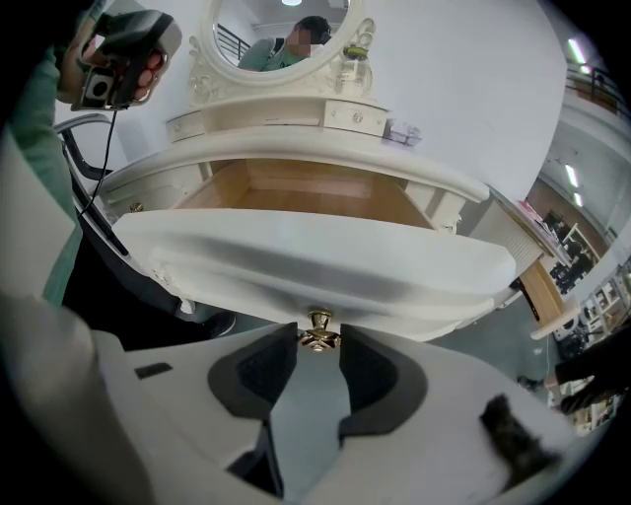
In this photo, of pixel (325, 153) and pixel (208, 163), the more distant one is pixel (208, 163).
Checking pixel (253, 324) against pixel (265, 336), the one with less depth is pixel (265, 336).
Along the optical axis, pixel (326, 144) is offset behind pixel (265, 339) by 0.07 m.
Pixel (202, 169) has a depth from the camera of 0.19 m.
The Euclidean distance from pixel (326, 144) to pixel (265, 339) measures 0.19 m.
